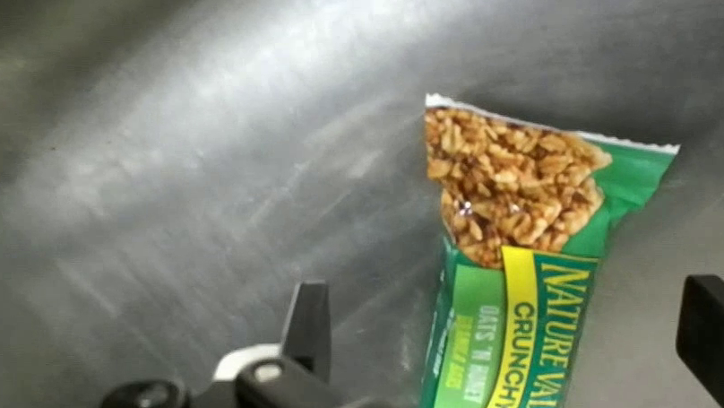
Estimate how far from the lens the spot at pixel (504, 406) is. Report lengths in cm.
Approximately 18.2 centimetres.

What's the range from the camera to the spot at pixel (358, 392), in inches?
About 8.5 inches.

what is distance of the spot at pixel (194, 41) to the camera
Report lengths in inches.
The camera is 7.2 inches from the spot at pixel (194, 41).

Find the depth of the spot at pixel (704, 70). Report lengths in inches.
6.4 inches, roughly.

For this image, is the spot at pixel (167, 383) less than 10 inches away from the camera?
yep

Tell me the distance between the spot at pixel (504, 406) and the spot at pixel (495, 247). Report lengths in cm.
Around 4.9 centimetres, point to point.

